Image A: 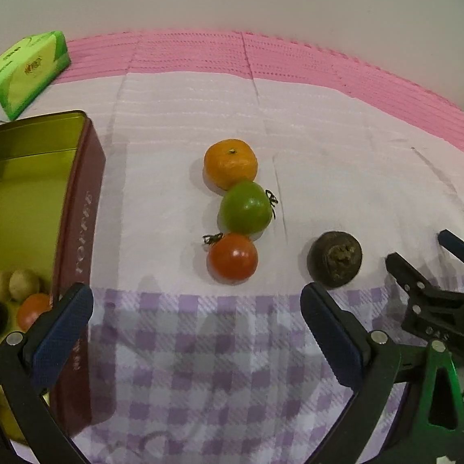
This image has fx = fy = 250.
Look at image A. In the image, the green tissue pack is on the left.
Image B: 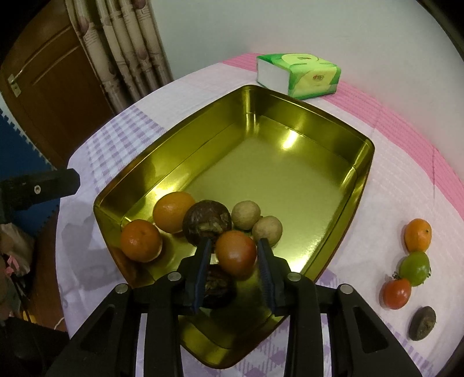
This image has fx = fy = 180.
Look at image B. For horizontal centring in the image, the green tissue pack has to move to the left.
